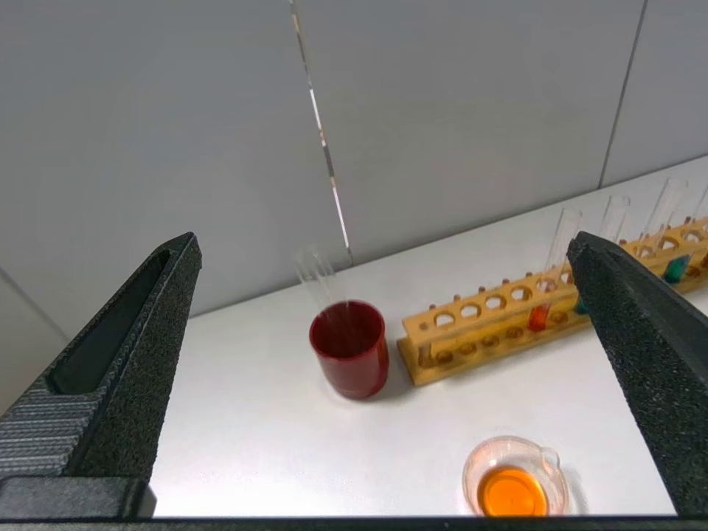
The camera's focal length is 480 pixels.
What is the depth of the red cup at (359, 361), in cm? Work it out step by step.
Physical span ≈ 11.2 cm
Edge pixels: (334, 303), (374, 394)
Span in the image = √((374 - 334)² + (394 - 303)²) = 99 px
Distance from the camera = focal length · physical span / span in the image = 480 · 11.2 / 99 = 54.3 cm
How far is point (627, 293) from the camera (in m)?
0.097
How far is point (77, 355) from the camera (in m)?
0.081
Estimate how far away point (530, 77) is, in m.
0.576
